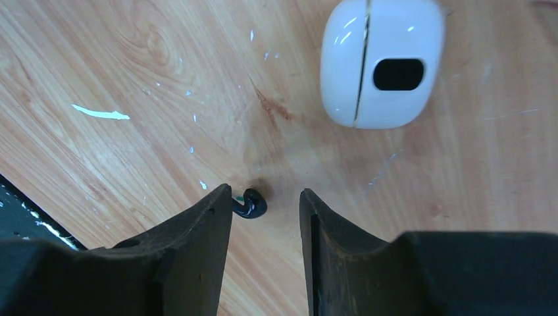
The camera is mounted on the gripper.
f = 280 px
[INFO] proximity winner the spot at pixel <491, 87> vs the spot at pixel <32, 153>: spot at pixel <491, 87>
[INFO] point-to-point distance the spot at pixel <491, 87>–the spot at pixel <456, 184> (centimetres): 5.4
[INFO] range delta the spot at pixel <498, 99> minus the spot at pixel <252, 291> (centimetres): -10.9
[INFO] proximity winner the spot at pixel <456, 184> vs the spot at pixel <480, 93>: spot at pixel <480, 93>
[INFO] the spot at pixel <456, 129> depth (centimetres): 13.7
